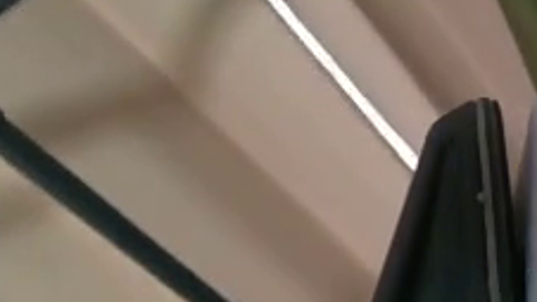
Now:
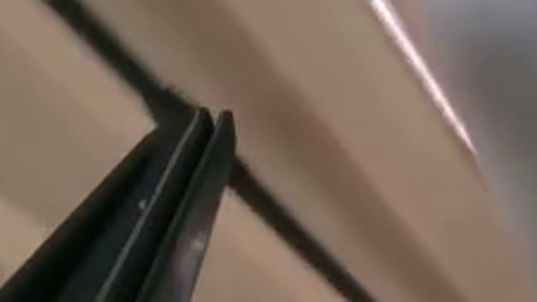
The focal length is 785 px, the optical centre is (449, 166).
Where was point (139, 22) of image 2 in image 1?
[213, 223]
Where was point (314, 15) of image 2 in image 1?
[376, 198]
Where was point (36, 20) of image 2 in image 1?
hidden
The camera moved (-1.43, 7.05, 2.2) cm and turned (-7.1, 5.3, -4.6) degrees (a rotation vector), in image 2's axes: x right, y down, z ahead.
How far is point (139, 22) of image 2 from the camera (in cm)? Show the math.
Same point in image 1: (213, 223)
Lens distortion: small
Without the rotation = (213, 223) rotated by (7.1, -5.3, 4.6) degrees = (131, 103)
Parallax in y = 103 - 22 = 81 px
Pixels from centre = 103 - 166 = -63 px
Depth = (focal length * move down - pixels from centre * move ahead) / parallax = (785 * 7.05 - (-63) * 2.2) / 81 = (5534.25 - (-138.6)) / 81 = 5672.85 / 81 = 70.0 cm
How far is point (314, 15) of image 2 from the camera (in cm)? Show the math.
Same point in image 1: (376, 198)
Lens distortion: small
Without the rotation = (376, 198) rotated by (7.1, -5.3, 4.6) degrees = (303, 91)
Parallax in y = 91 - 15 = 76 px
Pixels from centre = 91 - 166 = -75 px
Depth = (focal length * move down - pixels from centre * move ahead) / parallax = (785 * 7.05 - (-75) * 2.2) / 76 = (5534.25 - (-165)) / 76 = 5699.25 / 76 = 75.0 cm
